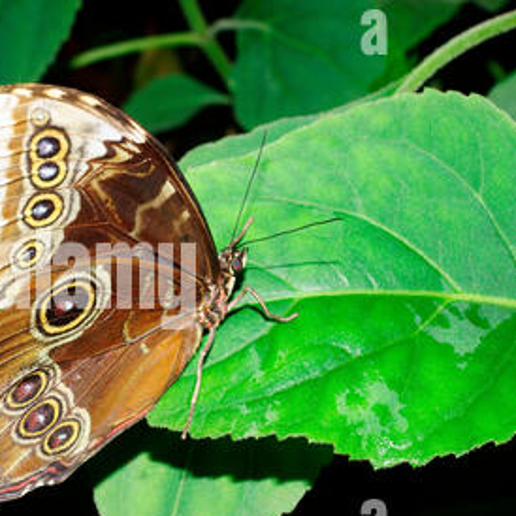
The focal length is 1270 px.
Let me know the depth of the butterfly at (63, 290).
31 centimeters.
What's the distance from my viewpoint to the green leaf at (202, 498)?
28 centimeters.
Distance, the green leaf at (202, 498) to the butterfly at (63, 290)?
6 centimeters.
